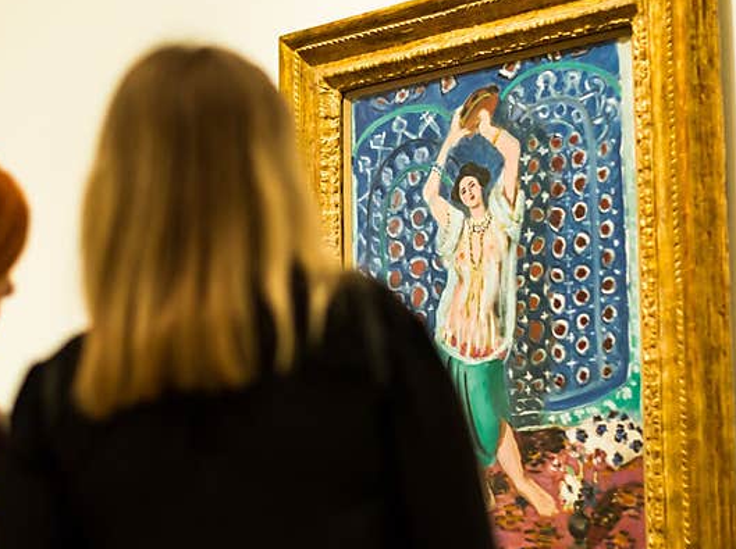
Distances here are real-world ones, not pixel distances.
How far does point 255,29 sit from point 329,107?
40cm

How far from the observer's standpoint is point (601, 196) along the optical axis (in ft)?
9.64

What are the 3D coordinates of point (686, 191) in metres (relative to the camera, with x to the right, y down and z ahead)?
(0.63, -0.16, 2.77)

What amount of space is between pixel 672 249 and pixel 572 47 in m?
0.54

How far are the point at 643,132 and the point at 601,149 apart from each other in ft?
0.37

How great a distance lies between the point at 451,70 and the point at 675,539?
3.94ft

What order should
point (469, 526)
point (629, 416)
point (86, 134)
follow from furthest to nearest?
point (86, 134)
point (629, 416)
point (469, 526)

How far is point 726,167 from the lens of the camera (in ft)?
9.23

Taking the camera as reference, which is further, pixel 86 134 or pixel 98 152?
pixel 86 134

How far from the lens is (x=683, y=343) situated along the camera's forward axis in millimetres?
2747

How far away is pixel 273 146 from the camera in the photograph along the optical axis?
1479 millimetres

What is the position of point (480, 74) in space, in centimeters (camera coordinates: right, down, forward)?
(26, -46, 320)

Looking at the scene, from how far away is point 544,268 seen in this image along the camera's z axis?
3.01 meters

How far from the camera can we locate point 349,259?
336 cm

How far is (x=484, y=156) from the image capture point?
314 centimetres

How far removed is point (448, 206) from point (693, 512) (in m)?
0.91

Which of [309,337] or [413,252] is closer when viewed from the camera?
[309,337]

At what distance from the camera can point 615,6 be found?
2.97 metres

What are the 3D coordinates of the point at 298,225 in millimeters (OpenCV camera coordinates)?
(-73, -51, 1452)

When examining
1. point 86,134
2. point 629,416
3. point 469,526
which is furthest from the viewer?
point 86,134

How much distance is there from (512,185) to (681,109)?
0.44 meters

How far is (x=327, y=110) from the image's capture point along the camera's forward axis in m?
3.47

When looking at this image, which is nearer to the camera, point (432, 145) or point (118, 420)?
point (118, 420)
